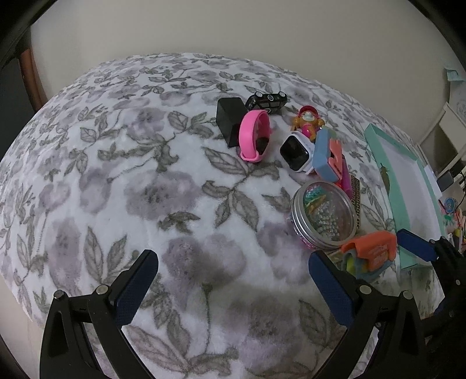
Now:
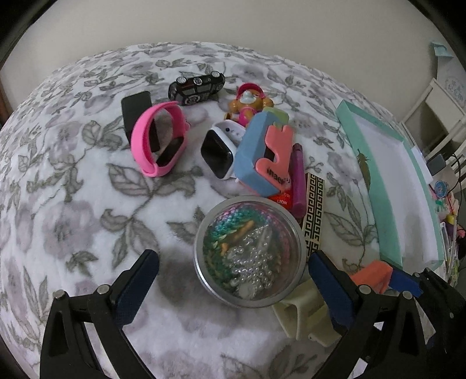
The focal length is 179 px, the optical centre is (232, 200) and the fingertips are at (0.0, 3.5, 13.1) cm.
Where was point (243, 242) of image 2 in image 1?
[322, 206]
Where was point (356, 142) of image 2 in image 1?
[379, 158]
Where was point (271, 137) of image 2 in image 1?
[332, 146]
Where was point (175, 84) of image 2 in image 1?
[254, 97]
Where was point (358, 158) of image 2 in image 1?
[380, 170]
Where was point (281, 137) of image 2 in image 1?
[336, 146]
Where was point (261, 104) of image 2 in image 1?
[317, 122]
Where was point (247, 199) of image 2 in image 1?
[322, 181]
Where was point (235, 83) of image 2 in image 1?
[290, 103]
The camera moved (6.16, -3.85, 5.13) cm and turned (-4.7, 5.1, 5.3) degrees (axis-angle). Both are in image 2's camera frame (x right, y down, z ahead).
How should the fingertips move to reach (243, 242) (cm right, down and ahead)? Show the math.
In image 1: (322, 206)
Lens distortion: too large to triangulate
Depth by eye ≈ 10.3 cm
Right of the camera = (x - centre x) · depth / focal length = (243 - 232) · 10.3 / 179 = 0.6 cm
Down from the camera = (y - centre y) · depth / focal length = (242 - 200) · 10.3 / 179 = 2.4 cm
From the fingertips = (right, down, depth) - fingertips = (0.6, 2.4, 10.3) - (0.0, 3.5, 13.1) = (0.6, -1.1, -2.8) cm
Between the fingers? maybe
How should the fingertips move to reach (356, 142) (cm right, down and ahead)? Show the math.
In image 1: (379, 158)
Lens distortion: too large to triangulate
Depth by eye ≈ 20.0 cm
Right of the camera ≈ 17.7 cm
Down from the camera ≈ -8.1 cm
From the fingertips = (right, down, depth) - fingertips = (17.7, -8.1, 20.0) - (0.0, 3.5, 13.1) = (17.7, -11.6, 6.9) cm
Between the fingers? no
